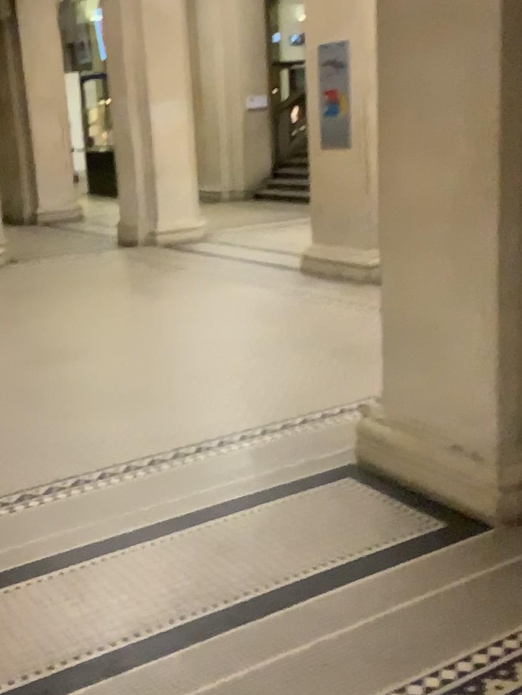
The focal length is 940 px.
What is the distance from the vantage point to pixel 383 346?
3935 mm

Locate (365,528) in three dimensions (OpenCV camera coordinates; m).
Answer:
(0.39, 0.67, 3.52)

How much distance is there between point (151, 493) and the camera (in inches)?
154

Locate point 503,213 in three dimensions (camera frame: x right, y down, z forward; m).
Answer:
(0.85, -0.47, 3.34)

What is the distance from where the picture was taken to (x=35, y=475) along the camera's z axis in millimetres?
4136

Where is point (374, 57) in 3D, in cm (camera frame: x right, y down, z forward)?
(45, -115, 372)

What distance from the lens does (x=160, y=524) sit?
11.8 feet

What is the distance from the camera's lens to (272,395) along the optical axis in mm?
5013

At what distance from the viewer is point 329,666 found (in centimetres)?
265

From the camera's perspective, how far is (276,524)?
3582mm

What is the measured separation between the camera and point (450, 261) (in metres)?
3.60

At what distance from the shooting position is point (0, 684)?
2.62 m

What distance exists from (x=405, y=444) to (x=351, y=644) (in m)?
1.26
